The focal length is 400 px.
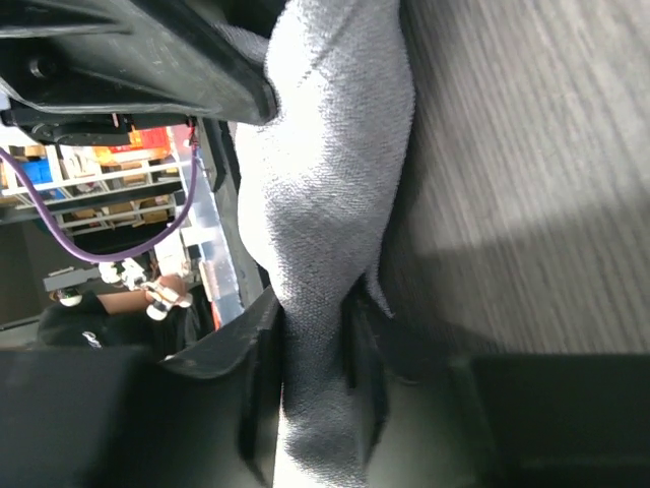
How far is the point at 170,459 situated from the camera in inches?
1.81

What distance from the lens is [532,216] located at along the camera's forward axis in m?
0.076

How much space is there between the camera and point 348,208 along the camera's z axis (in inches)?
4.13

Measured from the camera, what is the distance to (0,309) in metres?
2.993

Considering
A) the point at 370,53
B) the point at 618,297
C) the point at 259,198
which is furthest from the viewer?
the point at 259,198

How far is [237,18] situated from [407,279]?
8.6 cm

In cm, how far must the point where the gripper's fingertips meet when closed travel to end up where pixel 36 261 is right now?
387.7

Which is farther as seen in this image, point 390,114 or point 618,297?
point 390,114

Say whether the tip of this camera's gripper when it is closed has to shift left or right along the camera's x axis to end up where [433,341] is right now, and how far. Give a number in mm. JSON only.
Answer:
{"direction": "right", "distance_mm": 34}

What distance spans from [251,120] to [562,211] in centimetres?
7.3

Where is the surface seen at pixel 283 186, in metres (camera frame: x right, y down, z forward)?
(-0.011, -0.015, 0.104)

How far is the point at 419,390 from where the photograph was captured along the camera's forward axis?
45mm

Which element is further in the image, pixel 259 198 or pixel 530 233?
pixel 259 198

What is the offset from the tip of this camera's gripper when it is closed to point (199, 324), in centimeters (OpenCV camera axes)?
(-32.6, 19.2, 87.8)

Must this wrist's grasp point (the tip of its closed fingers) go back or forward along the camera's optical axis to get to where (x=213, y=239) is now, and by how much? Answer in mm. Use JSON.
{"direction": "forward", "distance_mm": 416}

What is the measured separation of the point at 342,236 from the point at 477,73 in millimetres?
51

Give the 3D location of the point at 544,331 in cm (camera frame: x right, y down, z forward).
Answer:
(4.4, 1.8, 8.0)

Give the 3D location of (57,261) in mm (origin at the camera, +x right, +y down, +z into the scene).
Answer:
(-2234, 152, 3268)

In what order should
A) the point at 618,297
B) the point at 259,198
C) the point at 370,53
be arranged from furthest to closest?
the point at 259,198, the point at 370,53, the point at 618,297

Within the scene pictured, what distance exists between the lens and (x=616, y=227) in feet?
0.203

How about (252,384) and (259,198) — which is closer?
(252,384)

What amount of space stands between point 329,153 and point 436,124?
0.086 feet

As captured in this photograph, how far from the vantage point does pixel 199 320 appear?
103.3 cm

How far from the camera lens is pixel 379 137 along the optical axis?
0.097 metres

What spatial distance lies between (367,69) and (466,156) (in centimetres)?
2.9

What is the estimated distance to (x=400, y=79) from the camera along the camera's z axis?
9.4cm

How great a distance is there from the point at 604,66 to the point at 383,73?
45mm
